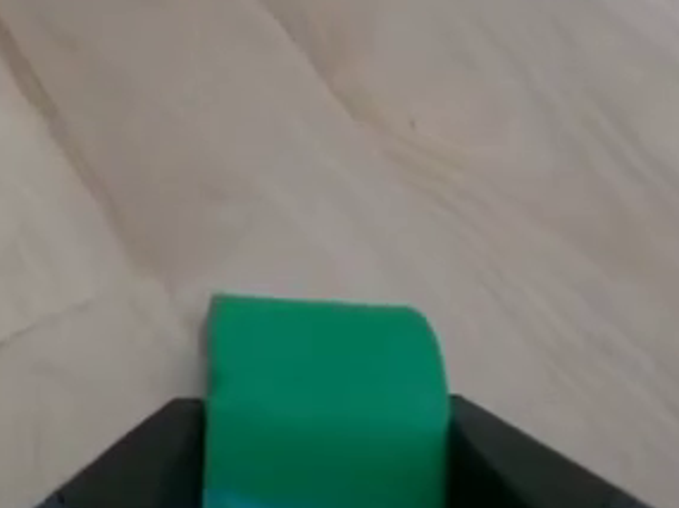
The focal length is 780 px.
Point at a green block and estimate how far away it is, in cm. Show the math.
Position in the image: (327, 380)
Opposite edges: (207, 431), (447, 444)
Size in pixels = √((447 - 207)² + (444 - 431)²) = 240 px
Actual size ≈ 2.9 cm
Depth = focal length × actual size / size in pixels = 780 × 2.9 / 240 = 9.4 cm
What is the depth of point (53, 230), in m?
0.12
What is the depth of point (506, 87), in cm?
14.5
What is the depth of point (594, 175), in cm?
13.8
